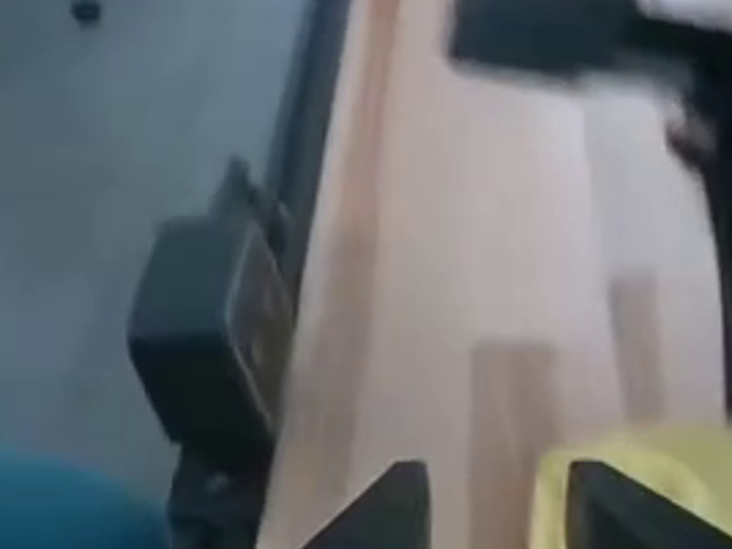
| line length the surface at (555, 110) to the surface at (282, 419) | 184 millimeters |
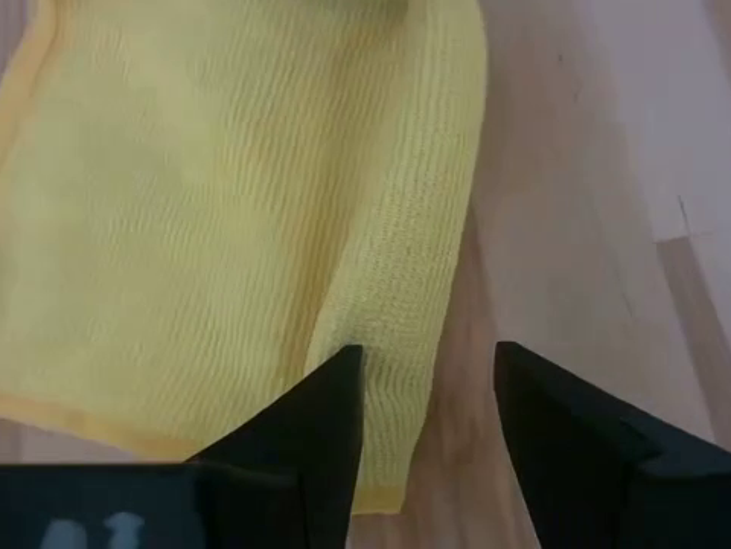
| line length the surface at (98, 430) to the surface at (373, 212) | 94 millimeters |
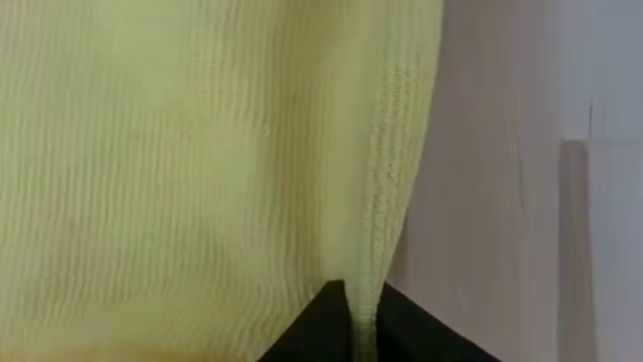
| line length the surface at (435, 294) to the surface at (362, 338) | 54 millimeters |
